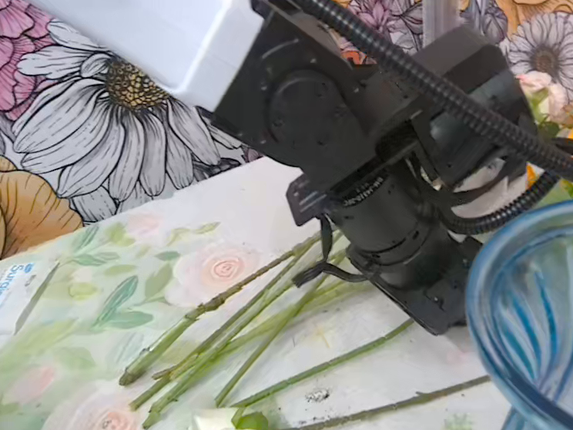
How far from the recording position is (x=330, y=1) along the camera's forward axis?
22.5 centimetres

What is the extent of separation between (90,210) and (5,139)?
0.126m

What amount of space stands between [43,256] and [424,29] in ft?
2.040

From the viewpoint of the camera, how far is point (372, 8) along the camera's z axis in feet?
2.508

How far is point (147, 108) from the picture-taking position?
2.264ft

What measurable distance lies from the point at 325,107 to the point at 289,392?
0.241 metres

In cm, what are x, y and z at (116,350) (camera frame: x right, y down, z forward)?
(-14.7, 11.4, 48.3)

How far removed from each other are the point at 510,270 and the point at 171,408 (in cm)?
32.6

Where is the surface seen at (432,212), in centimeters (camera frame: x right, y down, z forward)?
(9.5, -0.1, 32.4)

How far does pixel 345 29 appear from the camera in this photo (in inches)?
8.81

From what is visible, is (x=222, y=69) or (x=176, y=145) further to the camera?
(x=176, y=145)

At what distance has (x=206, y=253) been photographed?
56.9cm

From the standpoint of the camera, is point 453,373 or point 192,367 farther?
point 192,367

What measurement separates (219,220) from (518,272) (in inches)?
18.55

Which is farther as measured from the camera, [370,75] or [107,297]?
[107,297]

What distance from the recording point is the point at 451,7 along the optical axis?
2.588ft

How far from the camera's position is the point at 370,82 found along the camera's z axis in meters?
0.269

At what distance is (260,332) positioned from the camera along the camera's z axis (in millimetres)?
458

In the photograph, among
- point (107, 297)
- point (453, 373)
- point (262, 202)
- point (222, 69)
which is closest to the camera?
point (222, 69)

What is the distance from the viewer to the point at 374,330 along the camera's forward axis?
438 millimetres

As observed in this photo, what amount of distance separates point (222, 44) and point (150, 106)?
19.16 inches

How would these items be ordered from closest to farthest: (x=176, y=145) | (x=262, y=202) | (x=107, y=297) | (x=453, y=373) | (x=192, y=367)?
(x=453, y=373) < (x=192, y=367) < (x=107, y=297) < (x=262, y=202) < (x=176, y=145)

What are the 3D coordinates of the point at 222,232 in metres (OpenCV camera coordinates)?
(-0.067, 0.020, 0.595)
